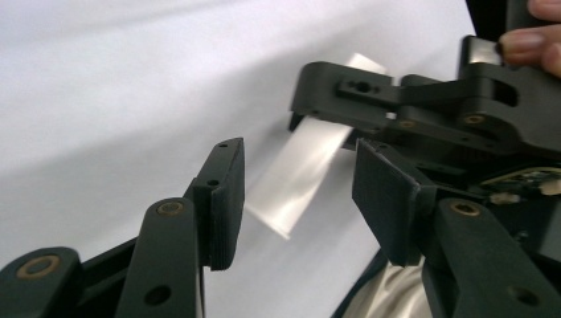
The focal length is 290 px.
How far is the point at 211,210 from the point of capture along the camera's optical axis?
0.237 feet

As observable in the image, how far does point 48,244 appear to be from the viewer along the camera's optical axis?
10.3 cm

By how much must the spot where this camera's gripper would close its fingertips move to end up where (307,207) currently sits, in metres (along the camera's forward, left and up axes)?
(0.072, -0.007, -0.029)

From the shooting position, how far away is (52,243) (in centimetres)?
10.3

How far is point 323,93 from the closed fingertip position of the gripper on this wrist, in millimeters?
30

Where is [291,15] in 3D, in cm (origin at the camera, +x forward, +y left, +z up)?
(19.4, -0.8, 9.8)

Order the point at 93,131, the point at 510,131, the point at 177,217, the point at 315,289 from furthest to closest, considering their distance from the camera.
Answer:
the point at 315,289 → the point at 93,131 → the point at 510,131 → the point at 177,217

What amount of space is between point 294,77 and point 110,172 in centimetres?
12.2

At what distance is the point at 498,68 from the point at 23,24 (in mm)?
167

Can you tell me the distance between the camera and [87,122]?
0.114 m

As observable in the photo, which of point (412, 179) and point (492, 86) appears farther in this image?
point (492, 86)

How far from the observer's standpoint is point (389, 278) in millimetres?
227

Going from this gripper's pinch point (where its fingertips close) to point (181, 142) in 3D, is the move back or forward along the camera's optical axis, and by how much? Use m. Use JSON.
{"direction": "forward", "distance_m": 0.025}

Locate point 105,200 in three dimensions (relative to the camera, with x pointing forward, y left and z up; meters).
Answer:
(0.115, 0.070, -0.017)

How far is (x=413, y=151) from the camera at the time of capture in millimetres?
148

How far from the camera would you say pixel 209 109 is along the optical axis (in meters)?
0.148

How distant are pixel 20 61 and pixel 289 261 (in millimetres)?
153

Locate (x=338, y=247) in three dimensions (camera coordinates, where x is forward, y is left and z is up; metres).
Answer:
(0.199, -0.040, -0.061)

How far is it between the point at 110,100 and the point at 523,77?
153mm

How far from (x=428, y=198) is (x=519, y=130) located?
48mm

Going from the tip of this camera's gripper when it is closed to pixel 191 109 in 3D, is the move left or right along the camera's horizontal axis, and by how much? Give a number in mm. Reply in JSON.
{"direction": "left", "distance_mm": 54}

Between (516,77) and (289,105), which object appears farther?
(289,105)

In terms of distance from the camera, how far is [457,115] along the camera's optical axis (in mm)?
103

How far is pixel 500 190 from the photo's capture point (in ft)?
0.439

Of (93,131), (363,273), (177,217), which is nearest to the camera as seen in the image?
(177,217)

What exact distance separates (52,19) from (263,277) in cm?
15.1

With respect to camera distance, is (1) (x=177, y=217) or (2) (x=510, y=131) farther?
(2) (x=510, y=131)
